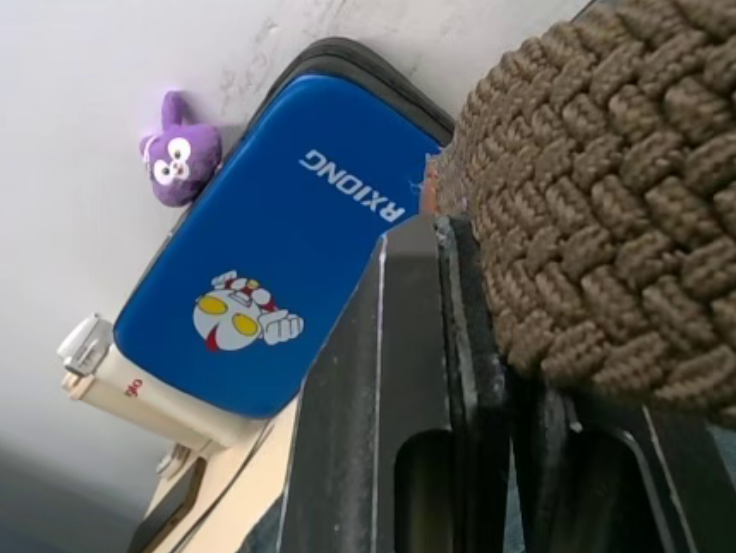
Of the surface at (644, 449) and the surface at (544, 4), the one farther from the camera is the surface at (544, 4).
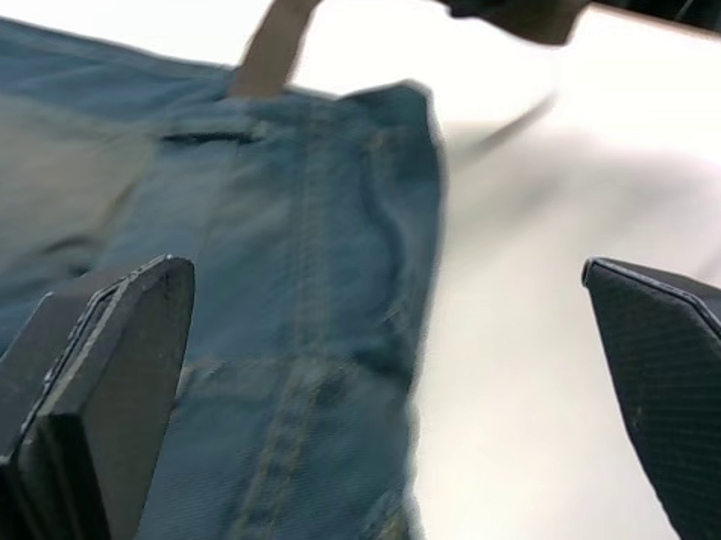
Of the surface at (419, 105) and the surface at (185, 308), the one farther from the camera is the surface at (419, 105).
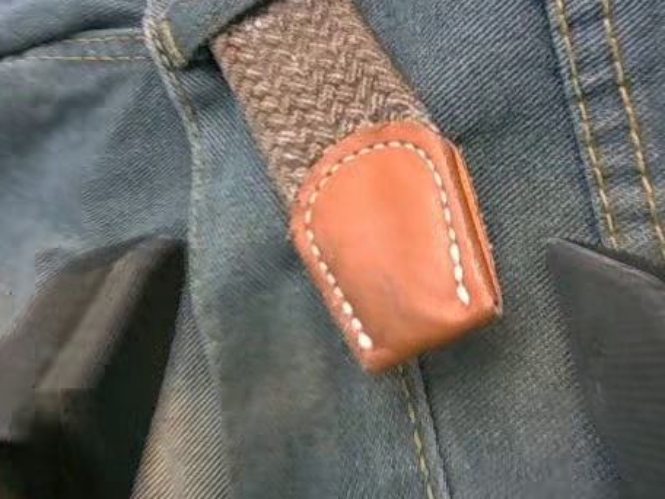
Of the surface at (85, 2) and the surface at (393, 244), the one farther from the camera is the surface at (85, 2).
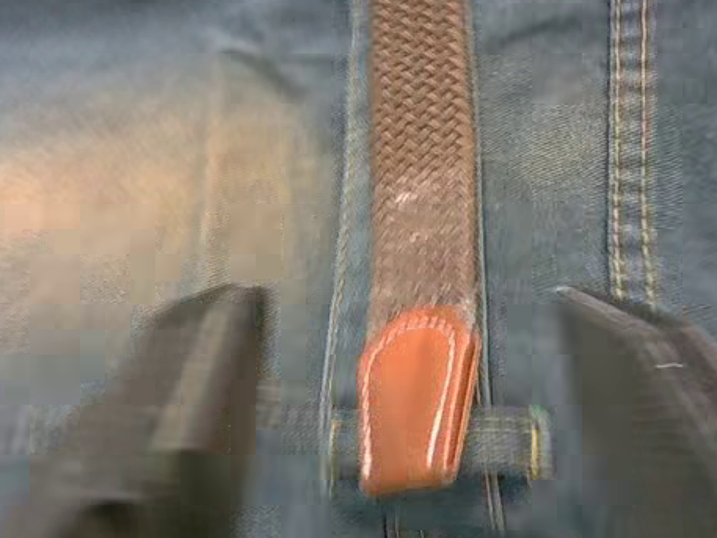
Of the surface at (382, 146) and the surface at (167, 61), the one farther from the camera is the surface at (167, 61).
